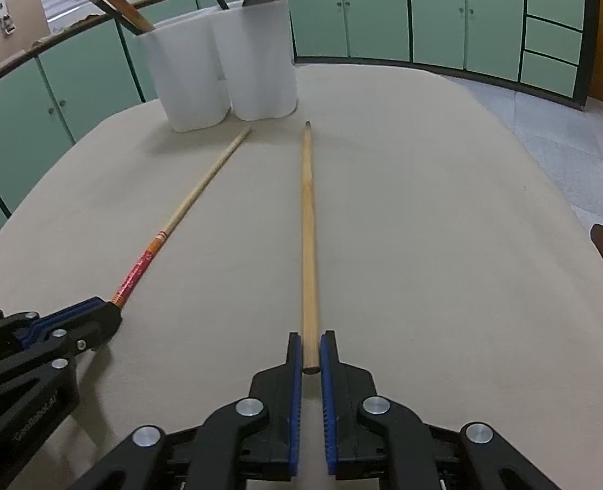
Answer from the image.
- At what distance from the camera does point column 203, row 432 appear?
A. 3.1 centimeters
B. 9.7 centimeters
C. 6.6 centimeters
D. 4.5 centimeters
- C.
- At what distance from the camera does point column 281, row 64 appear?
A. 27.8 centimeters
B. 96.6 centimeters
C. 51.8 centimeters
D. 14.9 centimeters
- A.
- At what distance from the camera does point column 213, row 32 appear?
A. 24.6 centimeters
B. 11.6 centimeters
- A.
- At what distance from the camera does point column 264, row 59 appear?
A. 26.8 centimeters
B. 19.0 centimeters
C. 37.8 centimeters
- A.
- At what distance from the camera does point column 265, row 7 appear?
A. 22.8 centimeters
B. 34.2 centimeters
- A.
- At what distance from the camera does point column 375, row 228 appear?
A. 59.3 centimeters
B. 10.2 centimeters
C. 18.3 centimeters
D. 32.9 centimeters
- C.
